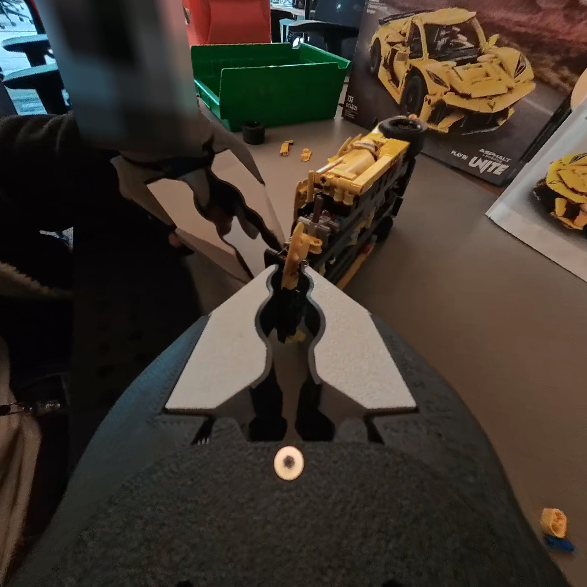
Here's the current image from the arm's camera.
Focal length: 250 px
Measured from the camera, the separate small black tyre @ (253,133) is 46.5 cm away.
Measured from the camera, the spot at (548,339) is 24.3 cm away.
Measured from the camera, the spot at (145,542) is 4.0 cm away.
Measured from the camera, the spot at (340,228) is 17.7 cm away.
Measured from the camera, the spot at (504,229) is 35.0 cm away.
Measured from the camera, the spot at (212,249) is 16.8 cm away.
